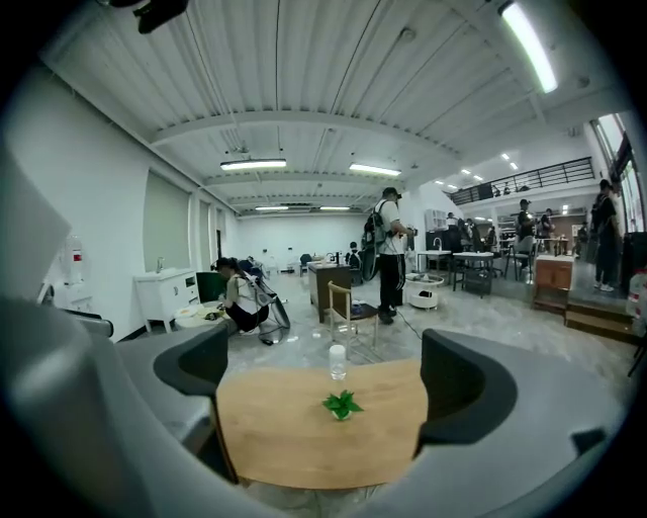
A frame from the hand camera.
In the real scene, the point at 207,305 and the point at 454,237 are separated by 5.34 meters, point to point.
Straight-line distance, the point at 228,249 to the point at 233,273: 3.66 meters.
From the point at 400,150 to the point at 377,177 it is 1.37 meters.
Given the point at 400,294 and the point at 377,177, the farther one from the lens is the point at 377,177.
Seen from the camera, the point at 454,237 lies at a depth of 3.08 meters.
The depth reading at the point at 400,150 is 2.47 meters.
